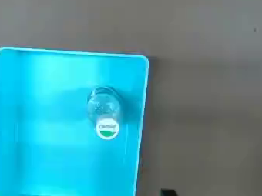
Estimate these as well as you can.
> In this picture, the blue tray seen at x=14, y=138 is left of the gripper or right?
left
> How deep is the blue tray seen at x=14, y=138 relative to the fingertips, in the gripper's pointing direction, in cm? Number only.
41.7
